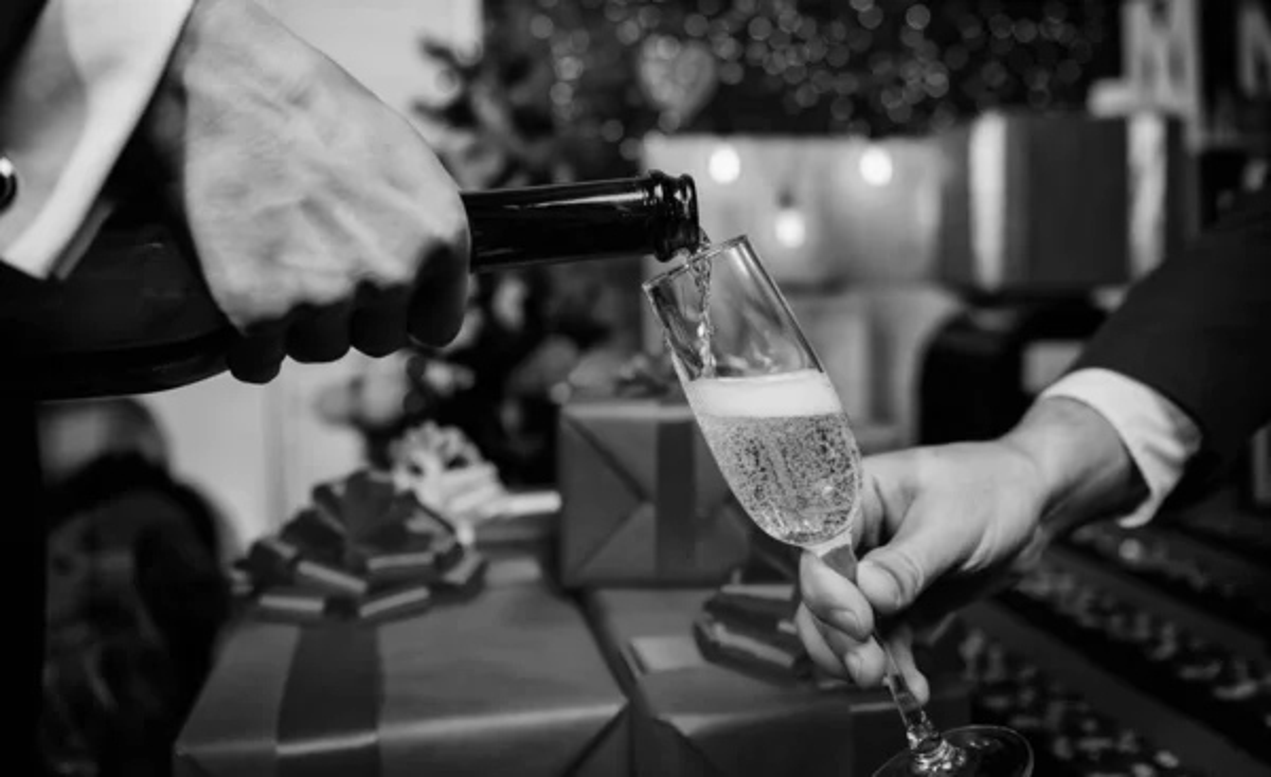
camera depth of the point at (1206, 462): 0.947 meters
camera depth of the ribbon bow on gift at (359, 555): 1.033 meters
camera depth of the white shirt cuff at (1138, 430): 0.936 meters
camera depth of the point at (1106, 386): 0.942 meters
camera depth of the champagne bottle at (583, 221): 0.744 meters
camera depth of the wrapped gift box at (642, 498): 1.070 meters
